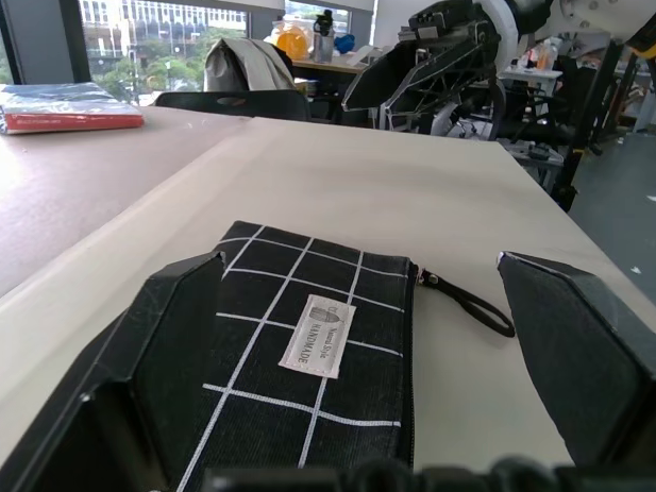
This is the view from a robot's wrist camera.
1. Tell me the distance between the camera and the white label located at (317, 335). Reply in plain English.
From where the picture was taken, the white label located at (317, 335) is about 20.9 cm away.
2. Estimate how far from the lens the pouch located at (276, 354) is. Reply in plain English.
The camera is separated from the pouch located at (276, 354) by 19.5 cm.
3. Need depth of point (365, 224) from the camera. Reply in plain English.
Point (365, 224) has a depth from the camera of 35.5 cm.
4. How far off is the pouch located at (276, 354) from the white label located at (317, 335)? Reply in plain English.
The segment joining the white label located at (317, 335) and the pouch located at (276, 354) has a length of 2.4 cm.
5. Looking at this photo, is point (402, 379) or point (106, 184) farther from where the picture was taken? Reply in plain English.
Between point (402, 379) and point (106, 184), the one lying at greater depth is point (106, 184).
